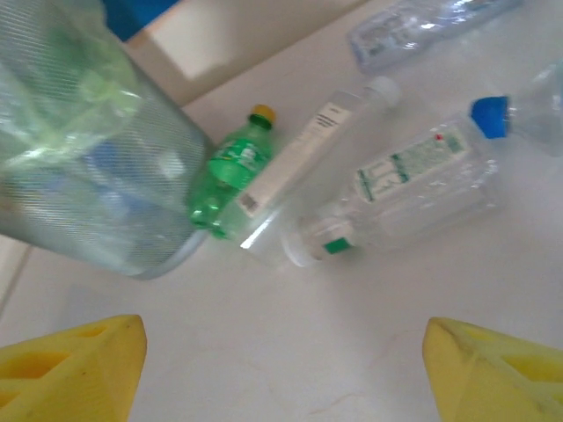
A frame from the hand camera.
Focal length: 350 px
the spot at x=361, y=267 distance to camera: 11 inches
camera range to the spot at x=47, y=47: 10 inches
the spot at x=121, y=187 camera depth: 13 inches
